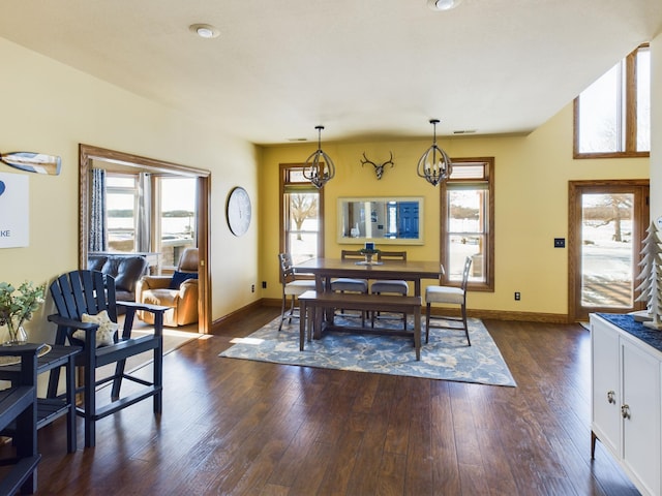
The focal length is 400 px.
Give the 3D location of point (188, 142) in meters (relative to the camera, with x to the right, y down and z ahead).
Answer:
(-1.58, -1.18, 4.46)

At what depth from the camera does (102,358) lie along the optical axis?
251 cm

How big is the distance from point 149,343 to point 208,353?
4.47 ft

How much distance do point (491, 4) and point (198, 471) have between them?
9.62 ft

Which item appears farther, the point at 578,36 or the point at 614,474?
the point at 578,36

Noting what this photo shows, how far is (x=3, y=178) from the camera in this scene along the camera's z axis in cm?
251

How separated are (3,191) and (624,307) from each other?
6554 mm

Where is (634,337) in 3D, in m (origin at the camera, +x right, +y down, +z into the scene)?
(1.40, 0.41, 1.85)

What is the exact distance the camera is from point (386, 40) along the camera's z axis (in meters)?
2.55

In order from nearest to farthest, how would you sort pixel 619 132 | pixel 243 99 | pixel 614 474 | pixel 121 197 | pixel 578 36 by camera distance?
pixel 614 474 < pixel 578 36 < pixel 243 99 < pixel 619 132 < pixel 121 197

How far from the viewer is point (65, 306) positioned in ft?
9.05

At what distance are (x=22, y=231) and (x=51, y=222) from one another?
0.24 m

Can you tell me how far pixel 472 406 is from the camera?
2.93m

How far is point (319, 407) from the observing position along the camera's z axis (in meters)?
2.92

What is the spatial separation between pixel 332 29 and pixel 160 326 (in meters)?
2.31

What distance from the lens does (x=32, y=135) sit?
8.87 ft

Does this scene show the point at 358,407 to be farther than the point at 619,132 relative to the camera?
No

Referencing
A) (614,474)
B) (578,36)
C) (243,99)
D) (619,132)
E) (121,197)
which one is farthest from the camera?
(121,197)

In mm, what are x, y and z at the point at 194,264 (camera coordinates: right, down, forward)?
(-1934, 228, 5699)

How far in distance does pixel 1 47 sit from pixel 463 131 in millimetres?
4638

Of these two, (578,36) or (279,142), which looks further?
(279,142)

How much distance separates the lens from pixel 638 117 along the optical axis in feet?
16.5

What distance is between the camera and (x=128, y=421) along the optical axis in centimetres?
271
